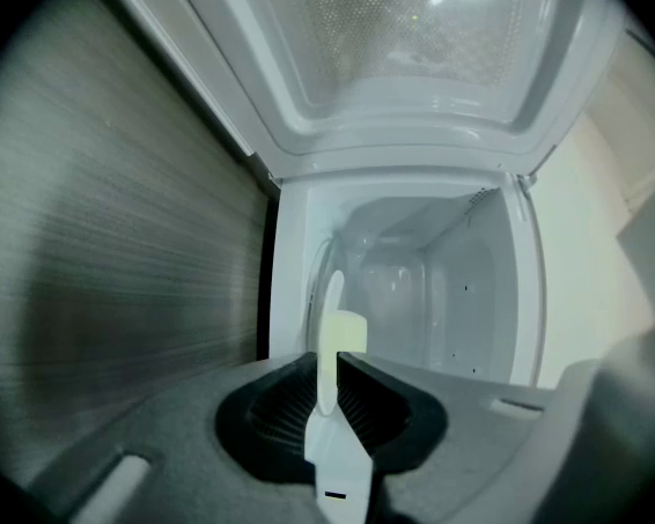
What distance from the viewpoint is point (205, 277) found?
9.9cm

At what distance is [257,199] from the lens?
6.02 inches

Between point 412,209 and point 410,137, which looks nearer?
point 410,137

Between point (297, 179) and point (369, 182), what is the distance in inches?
2.52

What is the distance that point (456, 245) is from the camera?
224mm

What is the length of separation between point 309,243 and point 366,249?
0.849 ft

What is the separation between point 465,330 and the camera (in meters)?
0.205

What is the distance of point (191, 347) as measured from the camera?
8.3 cm

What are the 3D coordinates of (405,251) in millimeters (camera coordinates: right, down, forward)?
(177, -25, 377)

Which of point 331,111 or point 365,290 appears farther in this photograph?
point 365,290

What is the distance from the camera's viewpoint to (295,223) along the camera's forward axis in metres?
0.149

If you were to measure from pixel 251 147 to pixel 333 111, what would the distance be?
65 mm

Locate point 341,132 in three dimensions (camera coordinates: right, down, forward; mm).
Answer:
(9, -87, 103)

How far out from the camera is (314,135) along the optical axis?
0.106 meters

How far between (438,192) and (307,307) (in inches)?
6.21

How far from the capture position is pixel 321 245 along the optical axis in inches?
6.98

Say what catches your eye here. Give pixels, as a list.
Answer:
- swung-open door (422, 46)

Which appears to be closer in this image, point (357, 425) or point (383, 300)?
point (357, 425)
